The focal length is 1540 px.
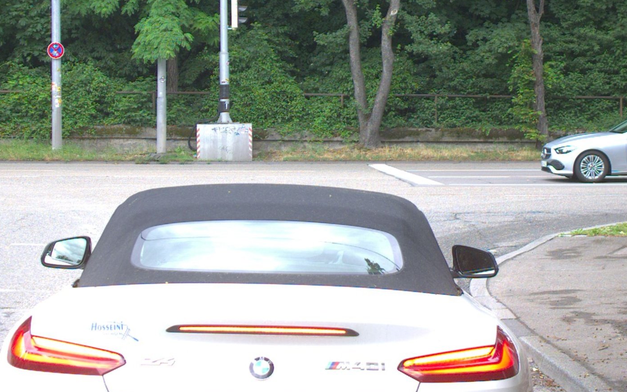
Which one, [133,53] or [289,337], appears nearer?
[289,337]

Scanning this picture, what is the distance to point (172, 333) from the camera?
467 cm

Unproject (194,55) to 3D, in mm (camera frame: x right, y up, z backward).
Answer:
(-3403, 3995, -43997)

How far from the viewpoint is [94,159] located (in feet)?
127

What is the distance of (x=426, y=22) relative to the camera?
40440 mm

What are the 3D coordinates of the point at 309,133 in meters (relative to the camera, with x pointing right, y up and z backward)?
(-0.11, 1.64, -40.76)

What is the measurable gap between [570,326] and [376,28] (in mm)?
29484

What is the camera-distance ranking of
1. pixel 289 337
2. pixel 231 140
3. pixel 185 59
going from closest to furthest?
pixel 289 337, pixel 231 140, pixel 185 59

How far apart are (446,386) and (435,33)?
36.1 meters

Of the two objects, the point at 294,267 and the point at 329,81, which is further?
the point at 329,81

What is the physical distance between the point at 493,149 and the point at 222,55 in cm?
768

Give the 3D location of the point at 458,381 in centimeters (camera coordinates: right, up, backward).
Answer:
(45, -57, -476)

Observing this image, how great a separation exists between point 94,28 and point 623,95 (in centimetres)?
1454

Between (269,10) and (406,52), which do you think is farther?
(269,10)

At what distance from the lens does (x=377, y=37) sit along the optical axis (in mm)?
40869

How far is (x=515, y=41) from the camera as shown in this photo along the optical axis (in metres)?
40.2

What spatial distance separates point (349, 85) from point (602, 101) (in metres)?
6.88

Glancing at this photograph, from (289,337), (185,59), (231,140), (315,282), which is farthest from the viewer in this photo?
(185,59)

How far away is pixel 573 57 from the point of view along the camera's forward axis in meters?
41.2

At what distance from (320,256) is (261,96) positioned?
3645cm

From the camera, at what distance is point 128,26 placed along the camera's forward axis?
4317cm

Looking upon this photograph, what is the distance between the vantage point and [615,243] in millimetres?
17610

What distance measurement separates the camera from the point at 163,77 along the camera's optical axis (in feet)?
135
